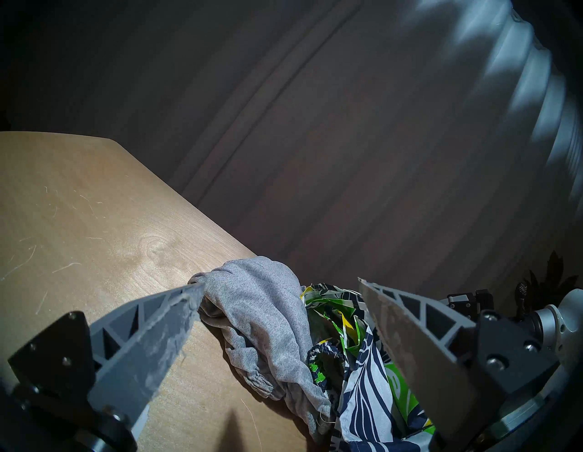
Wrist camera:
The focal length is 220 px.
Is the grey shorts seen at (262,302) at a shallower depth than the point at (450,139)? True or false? true
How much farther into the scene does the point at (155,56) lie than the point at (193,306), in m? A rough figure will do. Roughly 0.71 m farther from the camera.
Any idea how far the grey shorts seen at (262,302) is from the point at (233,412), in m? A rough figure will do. It's about 0.10 m.
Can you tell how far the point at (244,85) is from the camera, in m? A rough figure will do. Roughly 0.85 m.
